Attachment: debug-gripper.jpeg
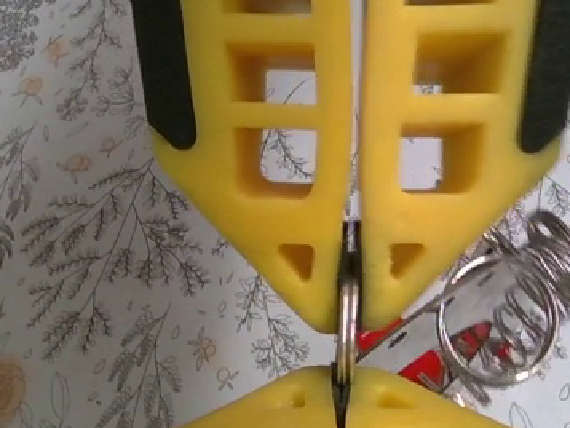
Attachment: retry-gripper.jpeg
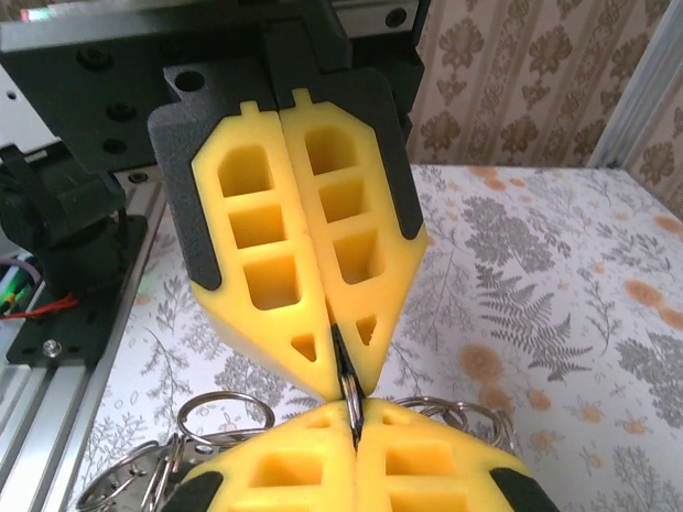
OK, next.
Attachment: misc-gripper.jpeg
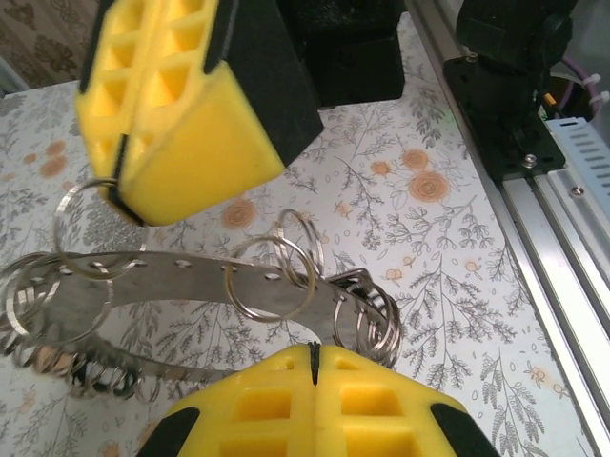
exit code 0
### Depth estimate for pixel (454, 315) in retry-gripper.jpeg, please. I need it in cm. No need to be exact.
In camera coordinates, pixel (454, 315) in retry-gripper.jpeg has a depth of 43 cm.

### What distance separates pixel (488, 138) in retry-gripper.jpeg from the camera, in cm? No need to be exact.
The distance between the camera and pixel (488, 138) in retry-gripper.jpeg comes out to 73 cm.

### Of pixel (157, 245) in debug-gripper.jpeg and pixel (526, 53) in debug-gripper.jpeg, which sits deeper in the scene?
From the camera's viewpoint, the farther of pixel (157, 245) in debug-gripper.jpeg and pixel (526, 53) in debug-gripper.jpeg is pixel (157, 245) in debug-gripper.jpeg.

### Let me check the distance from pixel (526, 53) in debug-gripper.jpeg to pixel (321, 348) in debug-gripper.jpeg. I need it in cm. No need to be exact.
Straight-line distance, pixel (526, 53) in debug-gripper.jpeg to pixel (321, 348) in debug-gripper.jpeg: 22 cm.

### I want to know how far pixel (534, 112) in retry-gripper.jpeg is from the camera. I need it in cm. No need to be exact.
The camera sees pixel (534, 112) in retry-gripper.jpeg at a depth of 71 cm.

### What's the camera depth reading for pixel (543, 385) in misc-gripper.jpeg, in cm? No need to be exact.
Pixel (543, 385) in misc-gripper.jpeg appears at a camera distance of 27 cm.

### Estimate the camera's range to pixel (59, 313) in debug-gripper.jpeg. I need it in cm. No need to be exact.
The camera sees pixel (59, 313) in debug-gripper.jpeg at a depth of 31 cm.

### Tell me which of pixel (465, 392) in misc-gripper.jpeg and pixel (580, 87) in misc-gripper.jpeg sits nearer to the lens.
Looking at pixel (465, 392) in misc-gripper.jpeg and pixel (580, 87) in misc-gripper.jpeg, what sits nearer the lens is pixel (465, 392) in misc-gripper.jpeg.

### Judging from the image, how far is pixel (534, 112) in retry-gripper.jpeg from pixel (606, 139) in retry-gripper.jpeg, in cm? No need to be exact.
In the real scene, pixel (534, 112) in retry-gripper.jpeg and pixel (606, 139) in retry-gripper.jpeg are separated by 15 cm, point to point.

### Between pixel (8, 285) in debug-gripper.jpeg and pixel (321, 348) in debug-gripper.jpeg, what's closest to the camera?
Of pixel (321, 348) in debug-gripper.jpeg and pixel (8, 285) in debug-gripper.jpeg, the one nearer the lens is pixel (321, 348) in debug-gripper.jpeg.

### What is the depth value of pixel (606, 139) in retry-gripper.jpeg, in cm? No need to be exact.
From the lens, pixel (606, 139) in retry-gripper.jpeg is about 74 cm away.

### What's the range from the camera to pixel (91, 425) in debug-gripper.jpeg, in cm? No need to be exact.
Pixel (91, 425) in debug-gripper.jpeg lies at roughly 28 cm from the camera.

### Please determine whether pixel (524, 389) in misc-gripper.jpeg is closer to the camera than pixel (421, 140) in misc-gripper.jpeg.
Yes

